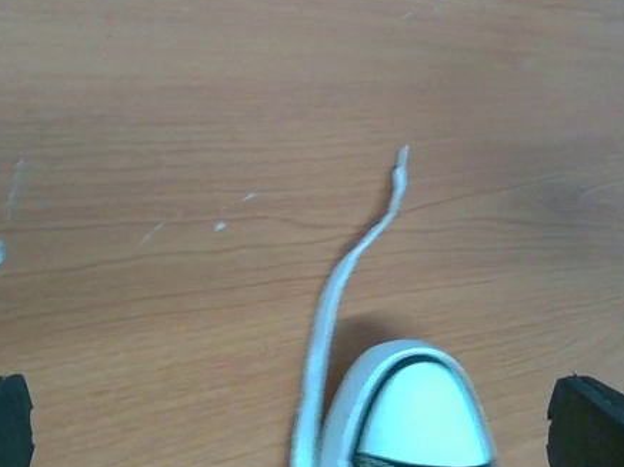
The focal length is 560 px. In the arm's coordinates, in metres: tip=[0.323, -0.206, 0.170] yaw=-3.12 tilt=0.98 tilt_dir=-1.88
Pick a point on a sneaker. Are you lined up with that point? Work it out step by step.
Sneaker: pixel (407, 452)
Going straight down, the gripper lands at: (116, 456)
Error right in the image ≈ 0.114 m
Error up in the image ≈ 0.004 m
Image right, in the arm's axes = (cos(yaw), sin(yaw)) = (cos(-3.12), sin(-3.12)) = (-1.000, -0.022)
Image up, in the arm's axes = (-sin(yaw), cos(yaw)) = (0.022, -1.000)
Move = error right × image right + error up × image up = 0.114 × (-1.000, -0.022) + 0.004 × (0.022, -1.000) = (-0.114, -0.007) m
Target = tip + move = (0.323, -0.206) + (-0.114, -0.007) = (0.209, -0.213) m
Length of the move = √((-0.114)² + (-0.007)²) = 0.114 m
Lined up (within 0.02 m)? 0.114 ≥ 0.02, so no
